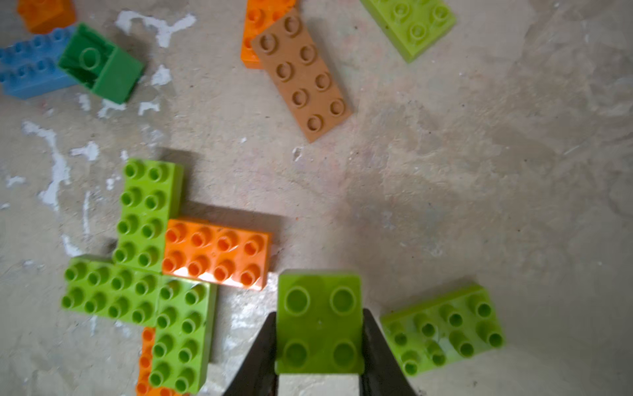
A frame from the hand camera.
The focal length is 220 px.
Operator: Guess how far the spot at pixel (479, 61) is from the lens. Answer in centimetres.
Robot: 13.8cm.
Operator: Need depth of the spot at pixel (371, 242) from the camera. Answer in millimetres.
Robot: 143mm.
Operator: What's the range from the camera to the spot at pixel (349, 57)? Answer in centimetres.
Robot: 14.6cm.
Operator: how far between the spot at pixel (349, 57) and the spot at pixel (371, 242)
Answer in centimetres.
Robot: 11.4cm.
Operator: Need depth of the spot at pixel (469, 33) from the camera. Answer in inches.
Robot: 5.5in.
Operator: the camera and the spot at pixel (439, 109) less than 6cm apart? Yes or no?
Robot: No.
